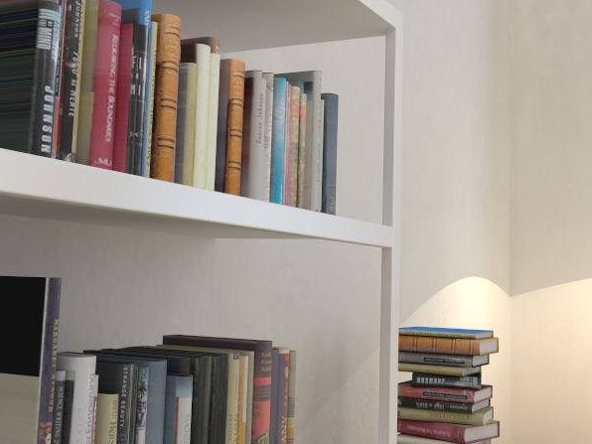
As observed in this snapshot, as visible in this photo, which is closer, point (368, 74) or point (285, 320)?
point (285, 320)

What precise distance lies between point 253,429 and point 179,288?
1.84 ft

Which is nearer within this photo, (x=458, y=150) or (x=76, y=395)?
(x=76, y=395)

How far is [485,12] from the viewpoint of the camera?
4.21 meters

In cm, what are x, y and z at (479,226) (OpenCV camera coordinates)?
(84, 2, 405)

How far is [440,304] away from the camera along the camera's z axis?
3539 millimetres

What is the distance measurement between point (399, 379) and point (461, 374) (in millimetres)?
726

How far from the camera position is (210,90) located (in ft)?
4.36

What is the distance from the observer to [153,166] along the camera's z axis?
1.20 metres

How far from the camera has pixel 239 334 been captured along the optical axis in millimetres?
2161

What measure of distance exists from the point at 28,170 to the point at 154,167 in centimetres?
31

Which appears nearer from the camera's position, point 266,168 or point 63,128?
point 63,128

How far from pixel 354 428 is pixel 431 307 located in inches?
32.1

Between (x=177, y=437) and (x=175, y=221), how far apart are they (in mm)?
409

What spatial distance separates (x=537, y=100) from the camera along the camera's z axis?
455 cm

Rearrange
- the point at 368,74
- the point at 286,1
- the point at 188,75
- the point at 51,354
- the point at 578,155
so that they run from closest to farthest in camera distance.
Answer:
the point at 51,354, the point at 188,75, the point at 286,1, the point at 368,74, the point at 578,155

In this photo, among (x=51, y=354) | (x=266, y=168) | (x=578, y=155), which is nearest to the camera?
(x=51, y=354)

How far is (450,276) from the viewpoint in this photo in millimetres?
3659

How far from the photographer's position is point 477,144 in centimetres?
405

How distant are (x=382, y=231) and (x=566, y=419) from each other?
3.00 m

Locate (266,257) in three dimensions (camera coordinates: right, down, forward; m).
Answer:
(-0.08, 0.09, 2.28)

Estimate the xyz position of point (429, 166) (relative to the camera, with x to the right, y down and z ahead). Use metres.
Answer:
(0.52, -0.22, 3.44)

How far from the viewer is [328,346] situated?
2.61m
